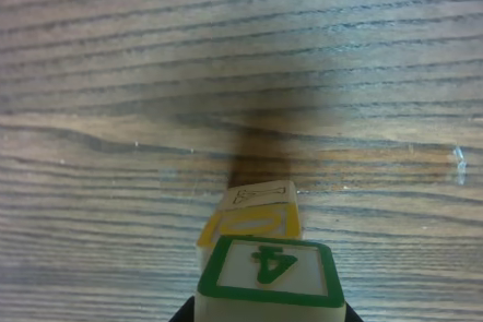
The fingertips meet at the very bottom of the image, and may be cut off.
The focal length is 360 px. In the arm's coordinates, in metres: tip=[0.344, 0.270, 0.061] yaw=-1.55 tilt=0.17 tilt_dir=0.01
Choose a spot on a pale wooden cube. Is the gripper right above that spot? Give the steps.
Pale wooden cube: pixel (272, 279)
Spot straight below the gripper: (277, 316)
Error right in the picture ≈ -0.001 m
Error up in the picture ≈ 0.017 m
Picture right, in the arm's axes = (cos(yaw), sin(yaw)) = (cos(-1.55), sin(-1.55)) = (0.021, -1.000)
Picture up, in the arm's axes = (-sin(yaw), cos(yaw)) = (1.000, 0.021)
Move = error right × picture right + error up × picture up = -0.001 × (0.021, -1.000) + 0.017 × (1.000, 0.021) = (0.017, 0.001) m
New position = tip + move = (0.344, 0.270) + (0.017, 0.001) = (0.361, 0.271) m
Distance to move = √(0.017² + 0.001²) = 0.017 m
Lined up (within 0.02 m)? 0.017 < 0.02, so yes
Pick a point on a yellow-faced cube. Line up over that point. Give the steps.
Yellow-faced cube: pixel (254, 219)
Spot straight below the gripper: (277, 316)
Error right in the picture ≈ -0.007 m
Error up in the picture ≈ 0.017 m
Picture right, in the arm's axes = (cos(yaw), sin(yaw)) = (cos(-1.55), sin(-1.55)) = (0.021, -1.000)
Picture up, in the arm's axes = (-sin(yaw), cos(yaw)) = (1.000, 0.021)
Move = error right × picture right + error up × picture up = -0.007 × (0.021, -1.000) + 0.017 × (1.000, 0.021) = (0.017, 0.007) m
New position = tip + move = (0.344, 0.270) + (0.017, 0.007) = (0.361, 0.277) m
Distance to move = √(0.017² + 0.007²) = 0.018 m
Lined up already (within 0.02 m)? 0.018 < 0.02, so yes
